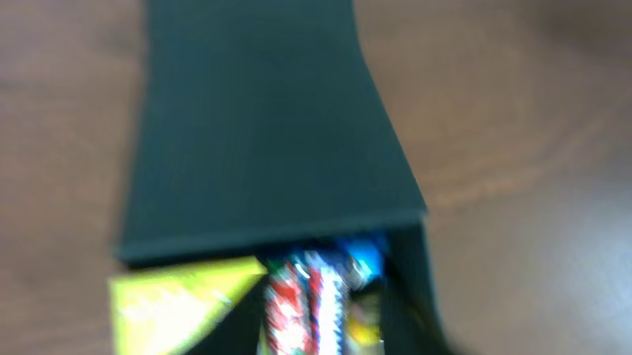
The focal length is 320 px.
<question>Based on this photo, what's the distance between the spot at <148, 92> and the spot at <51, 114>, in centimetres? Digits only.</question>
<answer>8.4</answer>
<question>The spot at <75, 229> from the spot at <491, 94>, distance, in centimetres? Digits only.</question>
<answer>39.7</answer>
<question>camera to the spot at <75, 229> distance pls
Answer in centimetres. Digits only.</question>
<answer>24.9</answer>
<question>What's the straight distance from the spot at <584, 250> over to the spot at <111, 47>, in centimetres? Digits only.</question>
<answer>48.6</answer>
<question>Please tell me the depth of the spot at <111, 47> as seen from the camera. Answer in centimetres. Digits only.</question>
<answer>27.1</answer>
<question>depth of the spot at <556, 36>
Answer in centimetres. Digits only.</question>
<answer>35.1</answer>
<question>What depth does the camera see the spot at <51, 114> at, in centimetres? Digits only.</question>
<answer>25.7</answer>
